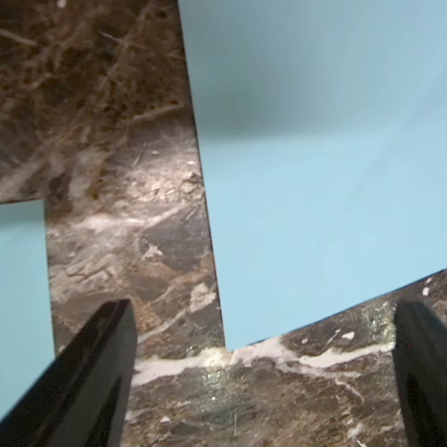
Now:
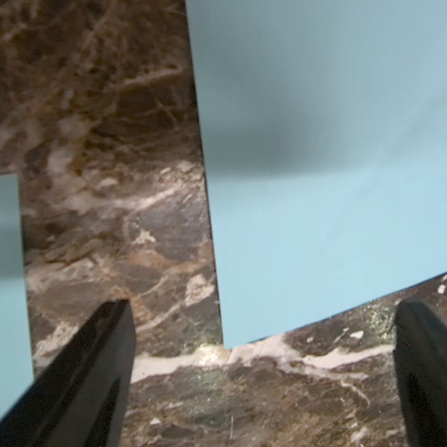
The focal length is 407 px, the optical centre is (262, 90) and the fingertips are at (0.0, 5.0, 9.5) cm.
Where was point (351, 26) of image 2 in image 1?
[330, 58]
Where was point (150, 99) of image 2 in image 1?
[156, 132]
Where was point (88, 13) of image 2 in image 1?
[102, 62]
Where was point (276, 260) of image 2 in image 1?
[272, 268]
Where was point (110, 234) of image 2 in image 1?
[123, 249]
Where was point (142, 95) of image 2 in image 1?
[149, 128]
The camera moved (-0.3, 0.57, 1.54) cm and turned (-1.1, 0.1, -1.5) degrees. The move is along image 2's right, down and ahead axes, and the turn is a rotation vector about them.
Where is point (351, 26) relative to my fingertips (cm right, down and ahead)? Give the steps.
Match in image 1: (330, 58)
Lens distortion: small
Without the rotation = (330, 58) rotated by (1.1, -0.1, 1.5) degrees = (330, 52)
Shift in y = 52 - 26 = 26 px
Pixels from centre = 52 - 90 = -38 px
Depth = (focal length * move down - pixels from centre * move ahead) / shift = (407 * 0.57 - (-38) * 1.54) / 26 = (231.99 - (-58.52)) / 26 = 290.51 / 26 = 11.2 cm
Right of the camera = (x - centre x) * depth / focal length = (351 - 262) * 11.2 / 407 = 2.4 cm
Down from the camera = (y - centre y) * depth / focal length = (26 - 90) * 11.2 / 407 = -1.8 cm
From the fingertips = (right, down, depth) - fingertips = (2.4, -1.8, 11.2) - (0.0, 5.0, 9.5) = (2.4, -6.8, 1.7) cm
Would closing now pinch that exact spot? no
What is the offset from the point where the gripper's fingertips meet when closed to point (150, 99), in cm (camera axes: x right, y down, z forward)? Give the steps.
Match in image 1: (156, 132)
Lens distortion: small, but non-square pixels can throw off triangulation
Estimated depth: about 9.8 cm
Right of the camera = (x - centre x) * depth / focal length = (150 - 262) * 9.8 / 407 = -2.7 cm
Down from the camera = (y - centre y) * depth / focal length = (99 - 90) * 9.8 / 407 = 0.2 cm
From the fingertips = (right, down, depth) - fingertips = (-2.7, 0.2, 9.8) - (0.0, 5.0, 9.5) = (-2.7, -4.8, 0.3) cm
Would closing now pinch that exact spot? no
